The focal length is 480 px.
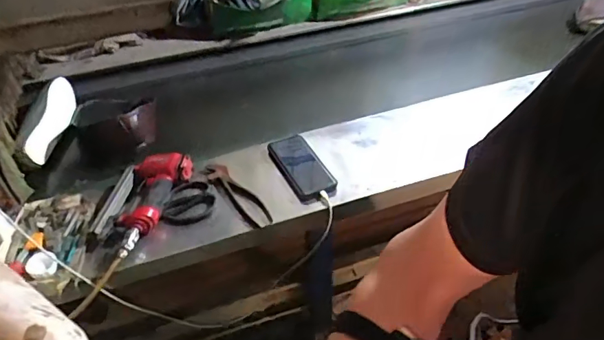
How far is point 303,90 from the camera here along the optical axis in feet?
4.561

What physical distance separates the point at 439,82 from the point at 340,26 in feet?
1.166

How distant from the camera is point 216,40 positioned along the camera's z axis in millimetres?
1465

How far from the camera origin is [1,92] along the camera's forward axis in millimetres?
1012

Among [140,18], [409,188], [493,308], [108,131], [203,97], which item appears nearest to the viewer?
[493,308]

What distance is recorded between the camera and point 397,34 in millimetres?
1447

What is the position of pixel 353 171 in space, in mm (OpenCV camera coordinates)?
(113, 2, 1053)

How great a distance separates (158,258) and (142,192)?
0.178 metres

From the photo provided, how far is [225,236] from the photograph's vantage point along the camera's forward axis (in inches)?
35.97

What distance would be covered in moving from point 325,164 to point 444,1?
756 mm

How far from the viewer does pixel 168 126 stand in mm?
1191

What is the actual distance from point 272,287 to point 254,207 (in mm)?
556

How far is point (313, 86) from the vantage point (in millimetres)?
1401

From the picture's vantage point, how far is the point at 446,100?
1125mm

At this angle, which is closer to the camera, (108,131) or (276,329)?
(108,131)

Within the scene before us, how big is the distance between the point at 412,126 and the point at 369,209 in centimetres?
24.8

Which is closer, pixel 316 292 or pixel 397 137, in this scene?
pixel 397 137

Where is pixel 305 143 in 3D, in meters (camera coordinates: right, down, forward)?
(0.007, -0.059, 1.081)

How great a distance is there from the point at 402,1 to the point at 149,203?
40.33 inches

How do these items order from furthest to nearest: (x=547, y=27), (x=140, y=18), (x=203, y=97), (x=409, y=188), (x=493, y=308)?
(x=547, y=27), (x=203, y=97), (x=409, y=188), (x=140, y=18), (x=493, y=308)

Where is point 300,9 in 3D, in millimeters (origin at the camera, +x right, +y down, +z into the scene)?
(-3, -487, 1469)

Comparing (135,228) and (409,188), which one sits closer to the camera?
(135,228)

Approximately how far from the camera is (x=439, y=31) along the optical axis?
4.657 feet
